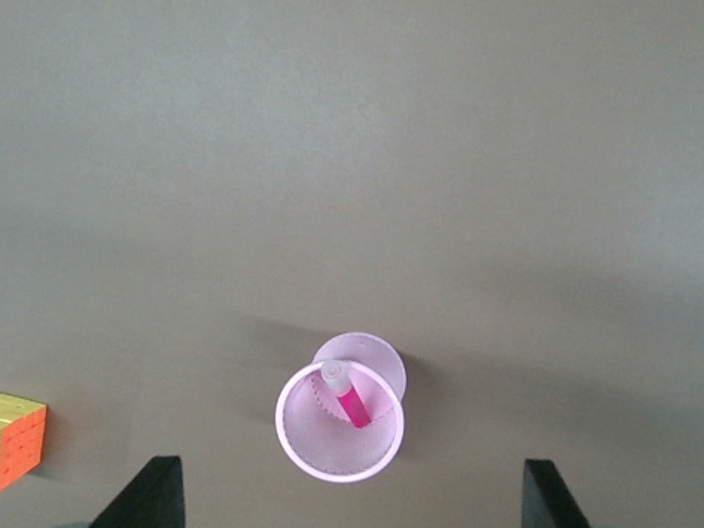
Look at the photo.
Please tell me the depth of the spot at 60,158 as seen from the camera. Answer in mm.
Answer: About 505 mm from the camera.
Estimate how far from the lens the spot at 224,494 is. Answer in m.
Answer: Estimated at 0.524 m.
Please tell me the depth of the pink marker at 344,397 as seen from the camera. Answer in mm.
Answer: About 409 mm.
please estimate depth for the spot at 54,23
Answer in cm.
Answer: 49.1 cm.
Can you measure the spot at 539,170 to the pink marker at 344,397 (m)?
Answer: Estimated: 0.232 m.
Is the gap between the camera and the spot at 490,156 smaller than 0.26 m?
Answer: Nope
